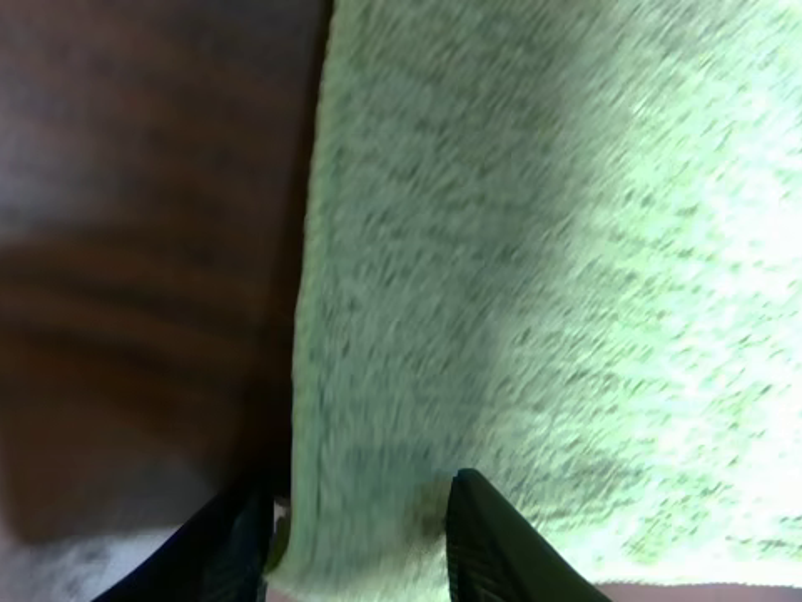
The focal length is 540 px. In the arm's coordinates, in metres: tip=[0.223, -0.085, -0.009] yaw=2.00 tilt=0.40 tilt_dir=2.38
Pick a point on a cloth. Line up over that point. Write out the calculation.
Cloth: pixel (590, 326)
Going straight down, the gripper lands at: (349, 494)
Offset right in the picture: about 0.051 m
Offset up in the picture: about 0.024 m
Picture right, in the arm's axes = (cos(yaw), sin(yaw)) = (cos(2.00), sin(2.00)) = (-0.416, 0.909)
Picture up, in the arm's axes = (-sin(yaw), cos(yaw)) = (-0.909, -0.416)
Move = offset right * picture right + offset up * picture up = 0.051 * (-0.416, 0.909) + 0.024 * (-0.909, -0.416) = (-0.043, 0.036) m
New position = tip + move = (0.223, -0.085) + (-0.043, 0.036) = (0.180, -0.049) m
Distance to move = sqrt((-0.043)^2 + 0.036^2) = 0.056 m
Lined up to begin with (within 0.02 m)? 0.056 >= 0.02, so no
